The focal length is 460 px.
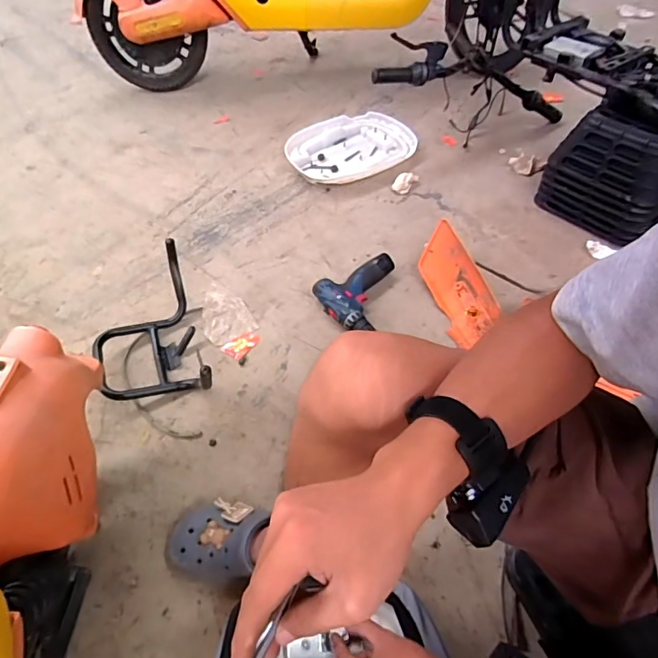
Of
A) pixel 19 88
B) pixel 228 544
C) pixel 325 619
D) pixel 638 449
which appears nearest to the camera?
pixel 325 619

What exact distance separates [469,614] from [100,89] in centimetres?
176.6

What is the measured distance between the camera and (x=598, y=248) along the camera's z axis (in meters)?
1.015

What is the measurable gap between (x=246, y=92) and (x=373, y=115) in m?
0.456

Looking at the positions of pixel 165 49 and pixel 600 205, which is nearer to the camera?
pixel 600 205

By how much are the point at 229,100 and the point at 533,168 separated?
0.940 m

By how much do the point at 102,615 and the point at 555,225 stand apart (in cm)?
115.6

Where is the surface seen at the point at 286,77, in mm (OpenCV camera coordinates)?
(-145, -850, 1555)

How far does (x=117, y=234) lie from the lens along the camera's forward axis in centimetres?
110.9

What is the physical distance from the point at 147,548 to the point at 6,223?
0.933 meters

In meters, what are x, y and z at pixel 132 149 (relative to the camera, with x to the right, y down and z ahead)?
(-0.575, -0.524, 1.338)

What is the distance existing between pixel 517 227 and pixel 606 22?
1258 mm

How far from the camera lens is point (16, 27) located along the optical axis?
1.858 metres

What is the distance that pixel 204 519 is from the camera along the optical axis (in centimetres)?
67.9

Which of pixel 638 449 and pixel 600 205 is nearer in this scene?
pixel 638 449

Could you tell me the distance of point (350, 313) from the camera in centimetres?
90.3

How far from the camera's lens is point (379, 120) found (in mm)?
1320

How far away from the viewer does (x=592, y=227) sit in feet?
3.402

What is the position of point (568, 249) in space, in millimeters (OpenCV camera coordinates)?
(532, -176, 1035)

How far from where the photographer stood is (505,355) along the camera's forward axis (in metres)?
0.346

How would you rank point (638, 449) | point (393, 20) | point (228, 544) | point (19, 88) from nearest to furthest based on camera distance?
point (638, 449), point (228, 544), point (393, 20), point (19, 88)

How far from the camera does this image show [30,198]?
1226mm

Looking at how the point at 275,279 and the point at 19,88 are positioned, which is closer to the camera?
the point at 275,279
